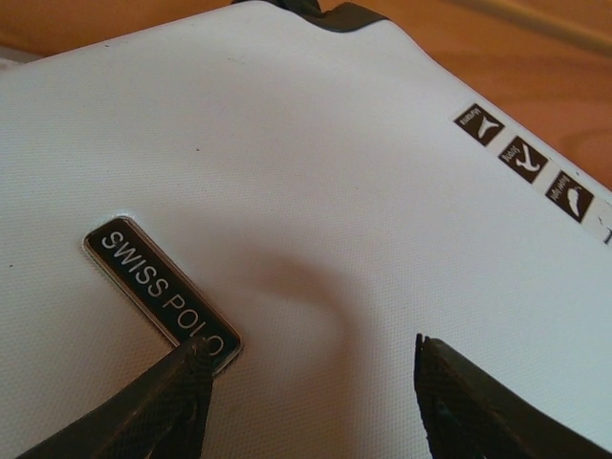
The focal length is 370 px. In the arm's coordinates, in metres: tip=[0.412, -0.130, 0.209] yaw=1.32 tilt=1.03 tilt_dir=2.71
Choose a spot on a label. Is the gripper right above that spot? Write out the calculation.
Label: pixel (161, 284)
Where the gripper would land: (288, 374)
Gap right in the picture ≈ -0.044 m
Gap up in the picture ≈ 0.026 m
Picture right, in the arm's axes = (cos(yaw), sin(yaw)) = (cos(1.32), sin(1.32)) = (0.248, 0.969)
Picture up, in the arm's axes = (-sin(yaw), cos(yaw)) = (-0.969, 0.248)
Move = gap right × picture right + gap up × picture up = -0.044 × (0.248, 0.969) + 0.026 × (-0.969, 0.248) = (-0.036, -0.036) m
Goal = tip + move = (0.412, -0.130) + (-0.036, -0.036) = (0.376, -0.166) m
Length of the move = √((-0.036)² + (-0.036)²) = 0.051 m
Lined up (within 0.02 m)? 0.051 ≥ 0.02, so no
